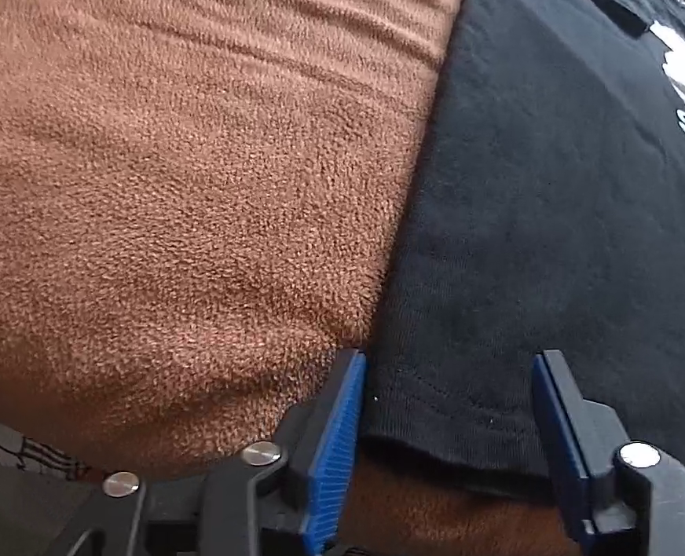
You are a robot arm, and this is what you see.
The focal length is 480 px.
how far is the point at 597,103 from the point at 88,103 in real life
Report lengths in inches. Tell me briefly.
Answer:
That's roughly 9.8 in.
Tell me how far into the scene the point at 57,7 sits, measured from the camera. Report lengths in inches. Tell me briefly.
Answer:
Looks like 5.4 in.
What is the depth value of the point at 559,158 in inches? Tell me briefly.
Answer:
Roughly 7.6 in.
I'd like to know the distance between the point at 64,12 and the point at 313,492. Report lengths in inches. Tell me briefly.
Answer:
I'd say 6.9 in.
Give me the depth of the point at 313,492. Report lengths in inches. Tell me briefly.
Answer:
Close to 2.9 in.
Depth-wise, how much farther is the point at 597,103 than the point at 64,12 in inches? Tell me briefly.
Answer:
3.7 in, approximately.
